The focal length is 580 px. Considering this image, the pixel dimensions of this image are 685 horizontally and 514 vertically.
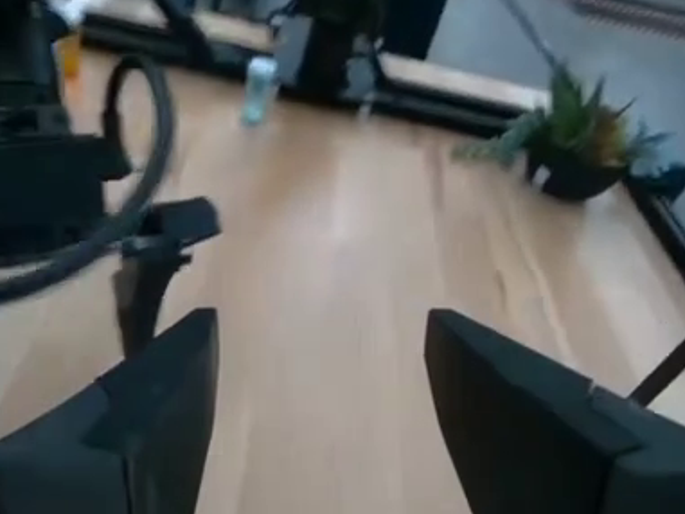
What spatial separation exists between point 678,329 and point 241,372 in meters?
0.386

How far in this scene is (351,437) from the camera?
0.361m

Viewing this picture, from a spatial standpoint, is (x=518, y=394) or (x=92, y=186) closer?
(x=518, y=394)

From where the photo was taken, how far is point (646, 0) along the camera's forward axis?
4718 millimetres

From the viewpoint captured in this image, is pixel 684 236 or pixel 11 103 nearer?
pixel 11 103

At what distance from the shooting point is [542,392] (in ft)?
0.256

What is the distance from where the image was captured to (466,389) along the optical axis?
0.094 meters

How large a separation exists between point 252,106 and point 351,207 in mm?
163

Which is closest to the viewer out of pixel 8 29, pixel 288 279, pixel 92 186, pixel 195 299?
pixel 92 186

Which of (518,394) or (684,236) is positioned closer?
(518,394)

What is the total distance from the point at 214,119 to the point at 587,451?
57.1cm

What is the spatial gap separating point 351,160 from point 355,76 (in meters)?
0.145

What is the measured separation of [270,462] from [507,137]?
48.7 cm

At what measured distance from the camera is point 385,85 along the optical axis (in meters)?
0.719

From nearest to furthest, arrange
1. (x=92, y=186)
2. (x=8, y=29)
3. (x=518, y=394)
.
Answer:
(x=518, y=394) < (x=92, y=186) < (x=8, y=29)

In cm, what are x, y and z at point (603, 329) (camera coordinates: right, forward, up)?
(21.0, 51.0, -5.9)

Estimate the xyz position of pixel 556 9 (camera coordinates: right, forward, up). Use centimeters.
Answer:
(156.0, 449.1, 183.3)

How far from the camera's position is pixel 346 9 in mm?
607

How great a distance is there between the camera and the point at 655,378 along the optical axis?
30.2 centimetres

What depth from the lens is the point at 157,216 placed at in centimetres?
27.4

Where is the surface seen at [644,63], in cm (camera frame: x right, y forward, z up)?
(196.7, 408.7, 127.9)

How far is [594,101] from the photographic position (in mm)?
598

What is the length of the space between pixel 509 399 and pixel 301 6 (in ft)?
2.029
